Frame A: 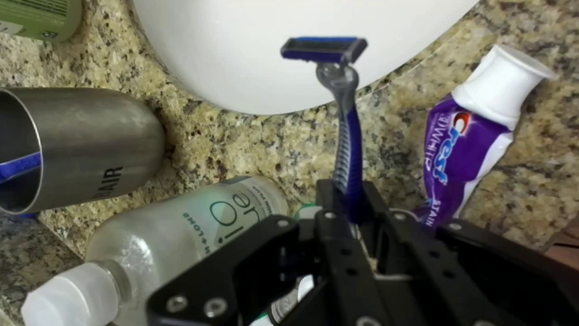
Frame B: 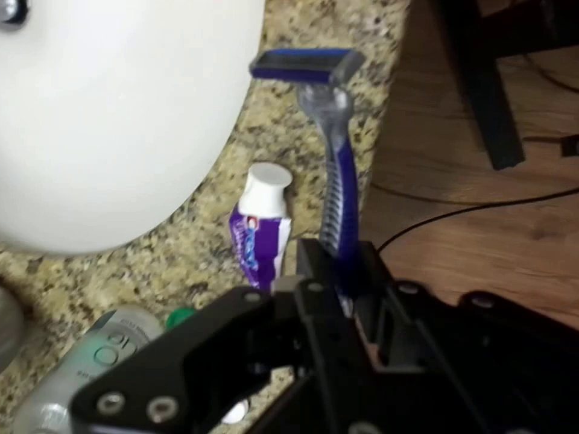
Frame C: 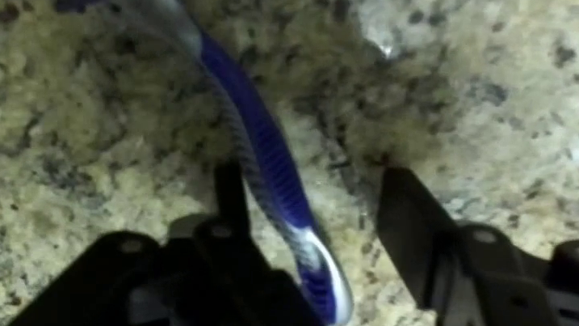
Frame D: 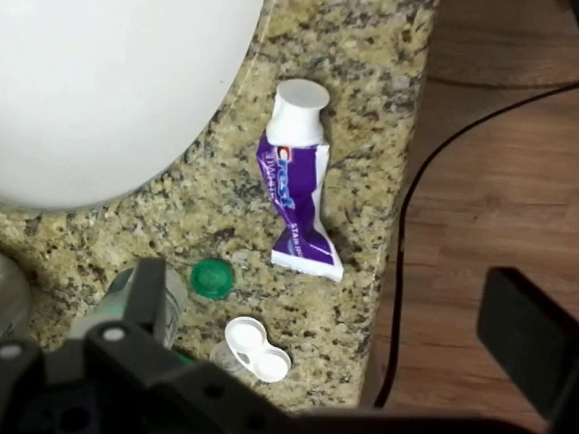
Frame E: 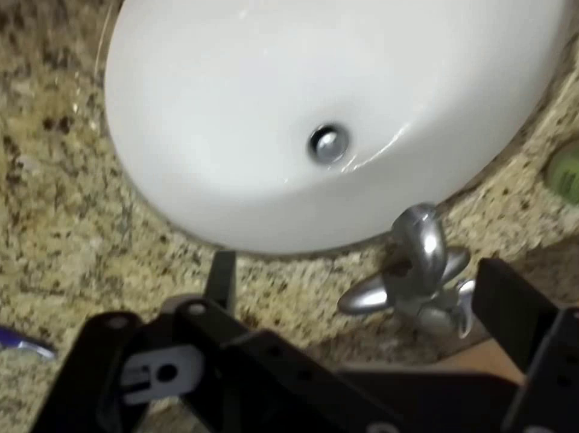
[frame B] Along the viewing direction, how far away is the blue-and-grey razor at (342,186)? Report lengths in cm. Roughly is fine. 15 centimeters
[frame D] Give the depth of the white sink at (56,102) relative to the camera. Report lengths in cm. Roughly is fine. 40 centimeters
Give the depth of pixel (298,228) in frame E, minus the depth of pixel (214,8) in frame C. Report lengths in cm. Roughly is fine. 29 centimeters
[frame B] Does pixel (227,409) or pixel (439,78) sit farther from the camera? pixel (439,78)
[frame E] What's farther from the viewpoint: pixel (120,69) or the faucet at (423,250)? the faucet at (423,250)
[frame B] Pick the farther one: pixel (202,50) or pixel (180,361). pixel (202,50)
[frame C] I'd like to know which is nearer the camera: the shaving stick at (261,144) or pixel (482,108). the shaving stick at (261,144)
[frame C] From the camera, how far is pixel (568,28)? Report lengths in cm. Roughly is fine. 16 centimeters
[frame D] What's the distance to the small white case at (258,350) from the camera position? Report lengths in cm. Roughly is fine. 45 centimeters
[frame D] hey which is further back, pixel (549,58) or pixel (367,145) pixel (549,58)
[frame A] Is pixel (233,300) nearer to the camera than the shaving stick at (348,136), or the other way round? pixel (233,300)
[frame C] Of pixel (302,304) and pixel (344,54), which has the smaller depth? pixel (302,304)
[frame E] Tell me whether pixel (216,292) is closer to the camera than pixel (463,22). yes
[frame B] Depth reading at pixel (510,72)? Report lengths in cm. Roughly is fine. 117 centimeters
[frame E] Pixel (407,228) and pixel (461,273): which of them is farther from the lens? pixel (461,273)
